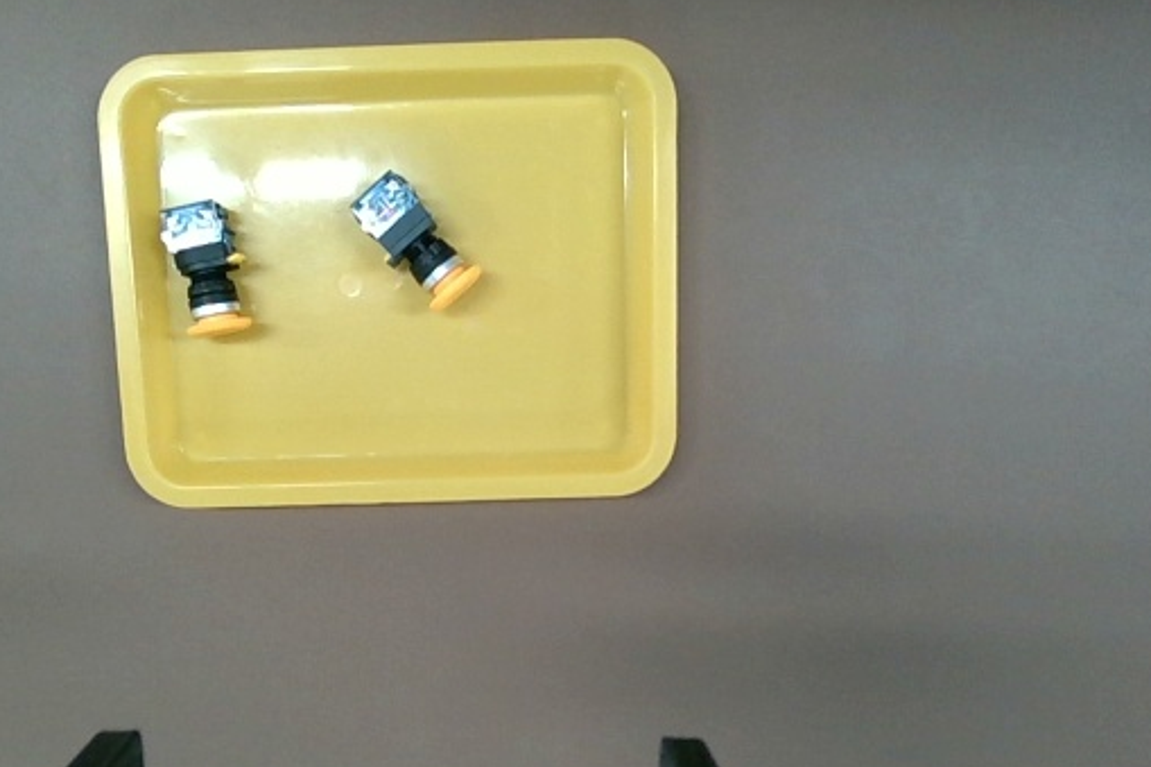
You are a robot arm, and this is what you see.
Would you say the tray near x=534, y=390 is wider than 60 centimetres?
no
Give the depth of the tray near x=534, y=390 relative to the camera. Report lengths in cm. Digits only.
55.1
